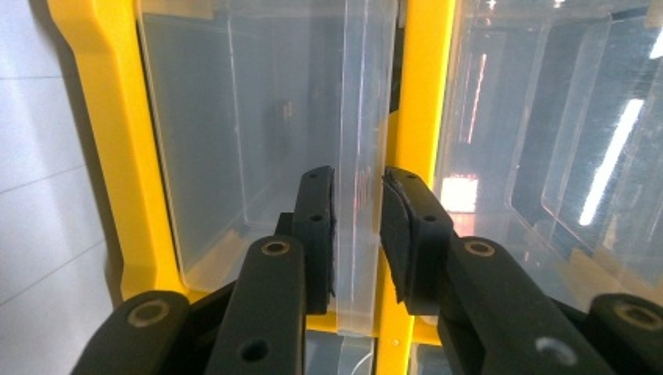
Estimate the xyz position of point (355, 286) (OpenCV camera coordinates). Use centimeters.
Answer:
(0.7, 2.8, 9.6)

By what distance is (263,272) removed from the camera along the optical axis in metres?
0.064

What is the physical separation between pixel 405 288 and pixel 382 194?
25mm

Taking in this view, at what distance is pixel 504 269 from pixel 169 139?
0.114 metres

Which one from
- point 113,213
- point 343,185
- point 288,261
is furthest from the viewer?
point 113,213

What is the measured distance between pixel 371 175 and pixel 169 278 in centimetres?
9.3

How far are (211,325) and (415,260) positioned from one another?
0.043m

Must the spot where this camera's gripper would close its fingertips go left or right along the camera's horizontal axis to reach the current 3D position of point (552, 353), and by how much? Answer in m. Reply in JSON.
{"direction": "right", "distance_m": 0.021}

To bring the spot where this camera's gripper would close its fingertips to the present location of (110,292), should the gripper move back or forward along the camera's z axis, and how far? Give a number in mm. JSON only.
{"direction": "forward", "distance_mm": 22}

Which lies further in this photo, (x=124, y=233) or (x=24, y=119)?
(x=124, y=233)

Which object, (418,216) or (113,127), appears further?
(113,127)

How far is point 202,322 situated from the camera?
0.205 feet

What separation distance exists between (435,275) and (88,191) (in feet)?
0.397

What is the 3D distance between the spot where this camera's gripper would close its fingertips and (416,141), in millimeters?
31

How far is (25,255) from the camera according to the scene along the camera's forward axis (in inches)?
4.00

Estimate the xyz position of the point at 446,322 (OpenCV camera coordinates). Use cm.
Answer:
(2.3, 2.7, 6.7)

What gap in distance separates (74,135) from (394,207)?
0.110 metres

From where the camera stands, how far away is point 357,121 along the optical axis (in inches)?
3.32

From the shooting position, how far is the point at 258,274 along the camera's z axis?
0.207 ft

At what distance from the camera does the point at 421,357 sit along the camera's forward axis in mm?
120

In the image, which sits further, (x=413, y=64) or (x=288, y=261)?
(x=413, y=64)

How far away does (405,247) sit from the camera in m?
0.074

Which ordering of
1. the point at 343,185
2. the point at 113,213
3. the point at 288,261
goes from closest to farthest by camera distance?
the point at 288,261 → the point at 343,185 → the point at 113,213

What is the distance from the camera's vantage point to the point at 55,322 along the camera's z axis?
0.369ft

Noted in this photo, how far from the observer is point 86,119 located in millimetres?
118

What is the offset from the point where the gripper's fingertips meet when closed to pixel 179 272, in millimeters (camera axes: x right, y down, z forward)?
(-69, 28, 23)

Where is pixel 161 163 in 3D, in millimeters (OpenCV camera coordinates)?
(-60, -9, 121)
